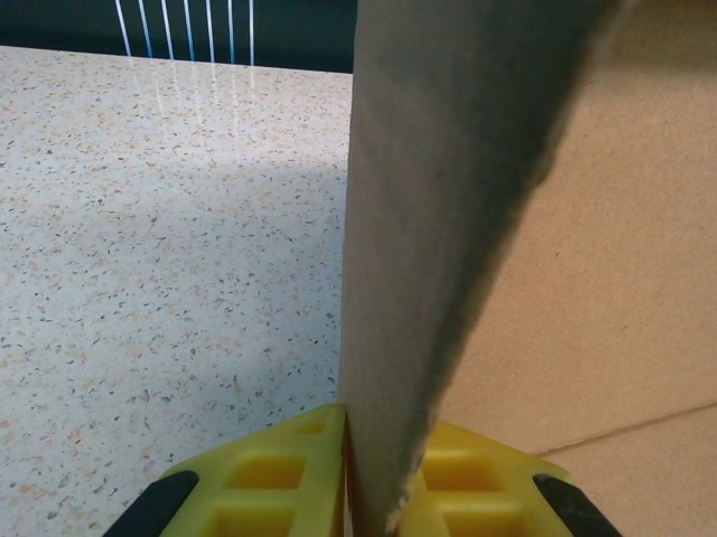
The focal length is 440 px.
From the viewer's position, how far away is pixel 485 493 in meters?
0.058

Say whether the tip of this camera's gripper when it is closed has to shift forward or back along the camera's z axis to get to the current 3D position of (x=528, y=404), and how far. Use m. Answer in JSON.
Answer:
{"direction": "forward", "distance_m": 0.078}

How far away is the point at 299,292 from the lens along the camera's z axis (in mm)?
249

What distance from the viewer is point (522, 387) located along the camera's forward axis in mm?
167

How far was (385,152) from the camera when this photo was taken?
0.220 feet

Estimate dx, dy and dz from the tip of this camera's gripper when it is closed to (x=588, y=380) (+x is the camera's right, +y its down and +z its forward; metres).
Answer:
(0.093, 0.012, 0.084)

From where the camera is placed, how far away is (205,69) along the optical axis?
0.387 metres

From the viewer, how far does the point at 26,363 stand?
0.199 metres

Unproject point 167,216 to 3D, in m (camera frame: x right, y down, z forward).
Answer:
(-0.118, -0.032, 0.269)

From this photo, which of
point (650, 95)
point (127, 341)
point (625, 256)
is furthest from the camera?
point (127, 341)

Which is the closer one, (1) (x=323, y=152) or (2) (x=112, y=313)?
(2) (x=112, y=313)

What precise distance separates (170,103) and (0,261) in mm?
178

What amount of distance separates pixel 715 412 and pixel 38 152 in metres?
0.422

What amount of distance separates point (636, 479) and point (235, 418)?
18.3 centimetres

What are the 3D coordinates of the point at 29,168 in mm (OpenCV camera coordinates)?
(-210, -64, 276)

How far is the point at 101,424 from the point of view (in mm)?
187

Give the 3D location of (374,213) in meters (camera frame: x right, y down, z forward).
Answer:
(0.003, -0.009, 0.072)

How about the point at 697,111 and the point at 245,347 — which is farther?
the point at 245,347

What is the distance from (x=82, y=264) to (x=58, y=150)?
0.350 feet

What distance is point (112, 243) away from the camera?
25.0cm

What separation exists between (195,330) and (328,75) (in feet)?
0.971

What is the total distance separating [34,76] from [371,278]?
399 mm

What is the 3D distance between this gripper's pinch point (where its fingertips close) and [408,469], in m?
0.037

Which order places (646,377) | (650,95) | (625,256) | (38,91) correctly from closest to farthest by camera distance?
(650,95)
(625,256)
(646,377)
(38,91)

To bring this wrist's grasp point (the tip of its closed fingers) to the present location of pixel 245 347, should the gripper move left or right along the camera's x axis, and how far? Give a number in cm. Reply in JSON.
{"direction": "left", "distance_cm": 5.9}

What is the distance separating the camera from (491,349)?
153 millimetres

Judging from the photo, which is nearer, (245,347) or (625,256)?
(625,256)
